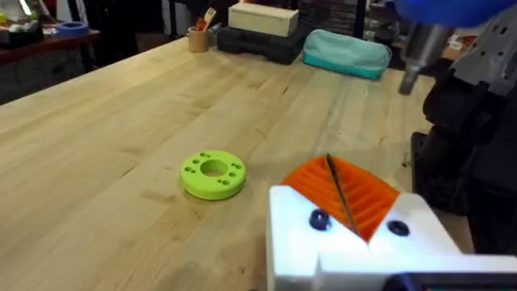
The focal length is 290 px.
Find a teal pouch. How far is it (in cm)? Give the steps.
Pixel: (347, 52)
Endpoints: (304, 45), (389, 64)
Span in pixels = √((389 − 304)² + (64 − 45)²) = 87 px
Physical span ≈ 25.9 cm
Distance = focal length × physical span / span in pixels = 290 × 25.9 / 87 = 86.3 cm
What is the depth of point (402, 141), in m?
0.601
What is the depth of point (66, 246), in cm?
34.5
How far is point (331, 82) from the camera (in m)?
0.826
